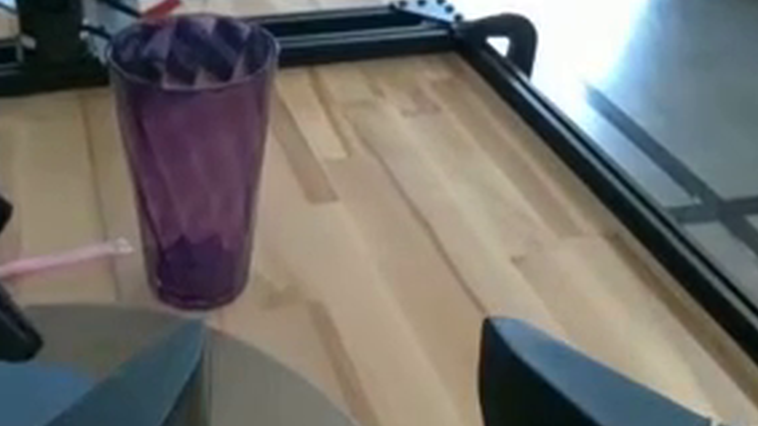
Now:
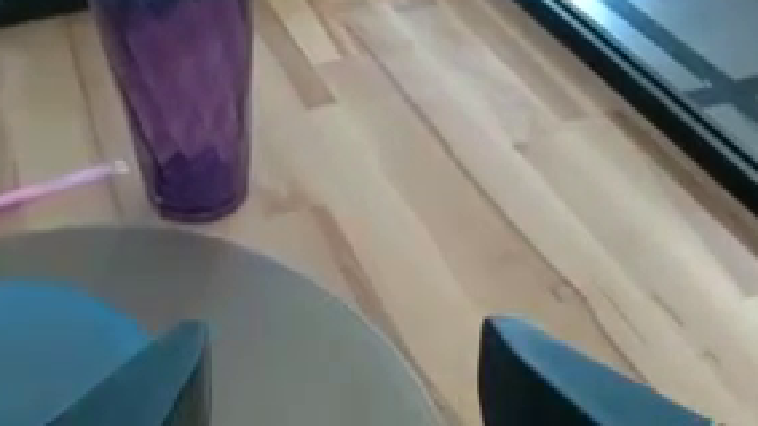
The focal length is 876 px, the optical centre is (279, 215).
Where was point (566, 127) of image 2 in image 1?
[562, 244]
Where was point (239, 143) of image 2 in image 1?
[244, 234]
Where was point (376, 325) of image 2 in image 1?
out of view
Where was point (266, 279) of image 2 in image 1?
[258, 373]
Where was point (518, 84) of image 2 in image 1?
[517, 197]
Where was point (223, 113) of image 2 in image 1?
[231, 206]
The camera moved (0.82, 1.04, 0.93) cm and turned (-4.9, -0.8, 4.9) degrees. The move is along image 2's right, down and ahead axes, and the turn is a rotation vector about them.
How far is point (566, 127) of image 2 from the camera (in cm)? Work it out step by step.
Same point in image 1: (562, 244)
Lens distortion: small
With the camera's turn undone = (562, 244) rotated by (4.9, 0.8, -4.9) degrees = (574, 144)
Disparity in y = 144 - 127 = 17 px
Pixels from centre = 144 - 215 = -71 px
Depth = (focal length * move down - pixels from centre * move ahead) / disparity = (876 * 1.04 - (-71) * 0.93) / 17 = (911.04 - (-66.03)) / 17 = 977.07 / 17 = 57.5 cm
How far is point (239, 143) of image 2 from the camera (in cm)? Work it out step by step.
Same point in image 1: (244, 234)
Lens distortion: small
With the camera's turn undone = (244, 234) rotated by (4.9, 0.8, -4.9) degrees = (255, 162)
Disparity in y = 162 - 143 = 19 px
Pixels from centre = 162 - 215 = -53 px
Depth = (focal length * move down - pixels from centre * move ahead) / disparity = (876 * 1.04 - (-53) * 0.93) / 19 = (911.04 - (-49.29)) / 19 = 960.33 / 19 = 50.5 cm
